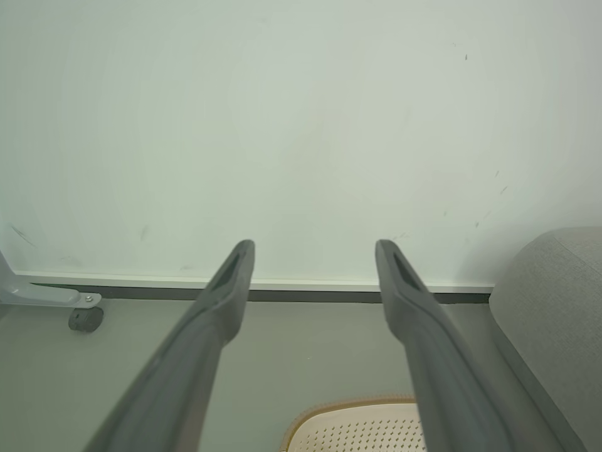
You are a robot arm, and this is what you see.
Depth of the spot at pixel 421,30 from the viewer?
about 51.1 cm

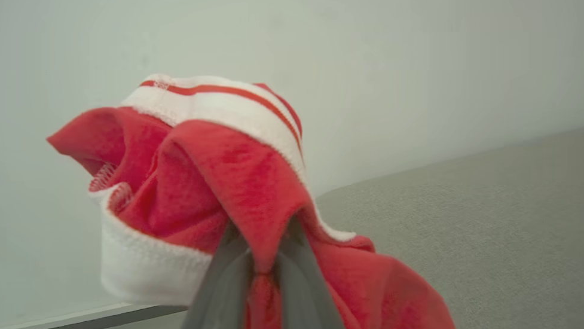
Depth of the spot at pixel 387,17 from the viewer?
about 54.3 cm

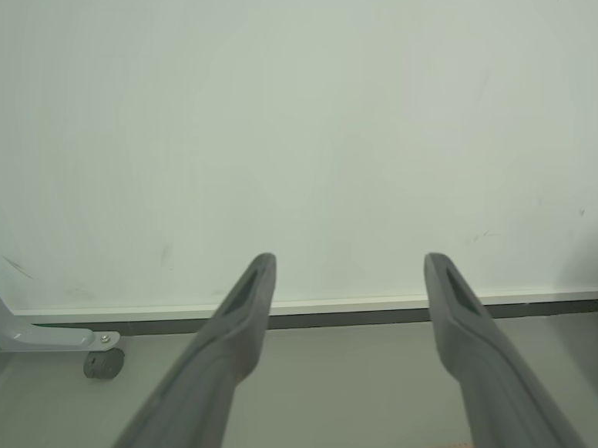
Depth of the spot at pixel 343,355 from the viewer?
about 69.4 cm

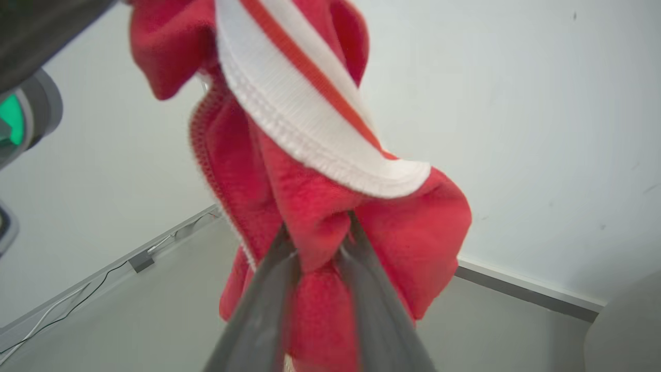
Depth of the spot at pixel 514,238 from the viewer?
about 53.5 cm

